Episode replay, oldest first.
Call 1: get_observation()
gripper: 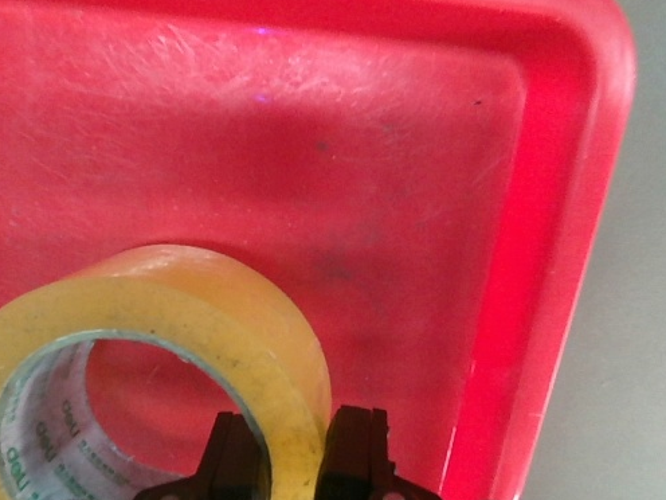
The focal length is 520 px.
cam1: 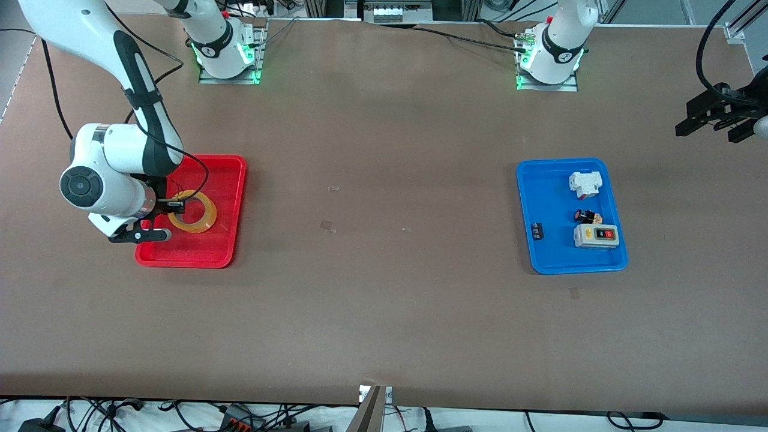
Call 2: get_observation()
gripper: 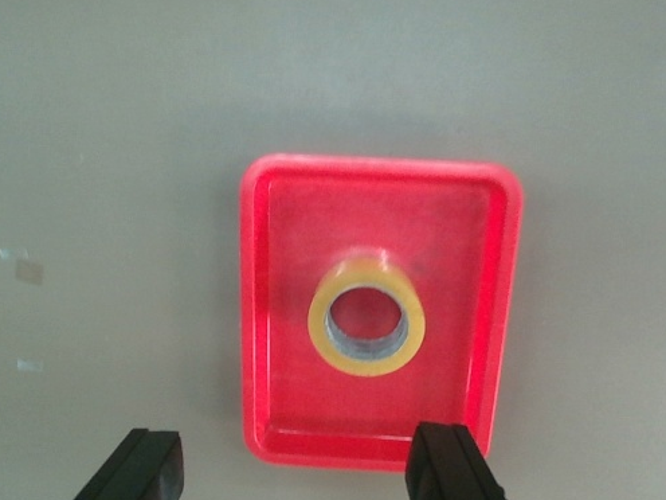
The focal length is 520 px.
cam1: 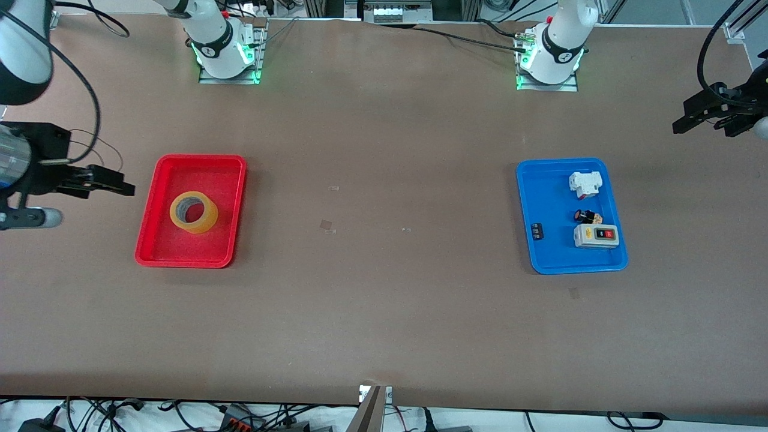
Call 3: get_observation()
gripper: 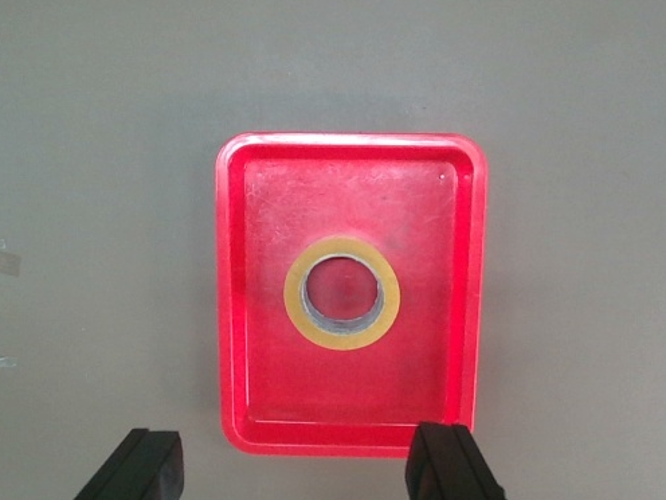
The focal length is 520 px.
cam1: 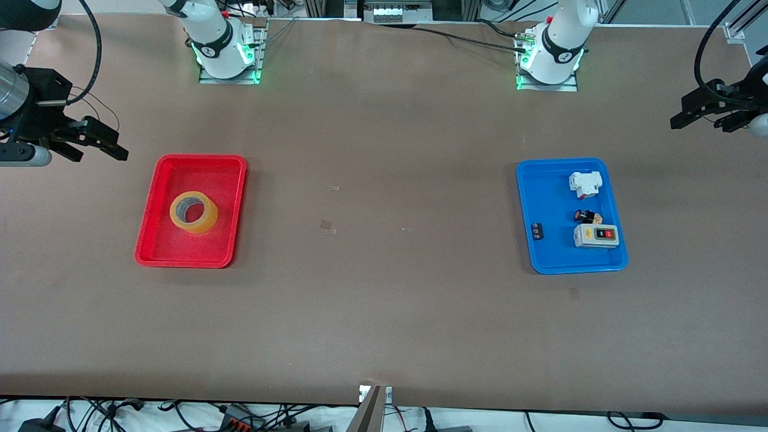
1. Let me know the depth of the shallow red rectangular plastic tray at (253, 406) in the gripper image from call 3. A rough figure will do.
Roughly 57 cm
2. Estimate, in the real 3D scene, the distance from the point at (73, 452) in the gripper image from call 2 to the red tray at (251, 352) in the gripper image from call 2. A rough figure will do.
Roughly 27 cm
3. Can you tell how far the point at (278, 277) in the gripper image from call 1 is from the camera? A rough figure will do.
Roughly 21 cm
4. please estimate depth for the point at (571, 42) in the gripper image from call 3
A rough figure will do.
Roughly 52 cm
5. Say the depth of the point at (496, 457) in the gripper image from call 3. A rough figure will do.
Roughly 56 cm
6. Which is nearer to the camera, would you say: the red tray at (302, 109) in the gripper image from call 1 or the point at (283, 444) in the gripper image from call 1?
The point at (283, 444) in the gripper image from call 1
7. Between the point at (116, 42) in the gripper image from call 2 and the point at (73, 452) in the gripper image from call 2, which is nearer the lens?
The point at (116, 42) in the gripper image from call 2
